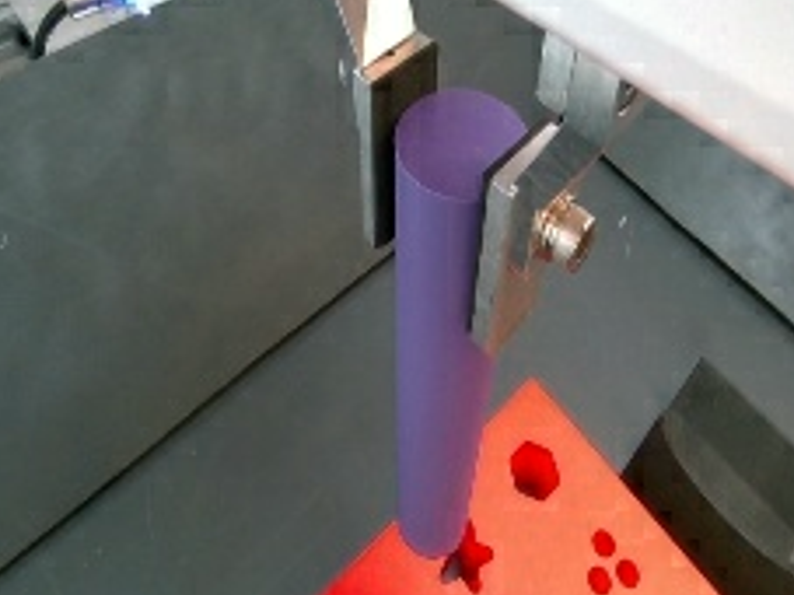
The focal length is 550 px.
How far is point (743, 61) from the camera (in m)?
0.063
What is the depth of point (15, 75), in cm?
34.0
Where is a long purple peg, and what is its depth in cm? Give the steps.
Location: (438, 383)
Edge pixels: (459, 89), (459, 540)
Size in the image = 540 - 89 = 451 px
Physical size ≈ 15.3 cm
Distance from the camera = focal length * physical size / size in the image = 550 * 15.3 / 451 = 18.7 cm
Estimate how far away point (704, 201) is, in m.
0.536
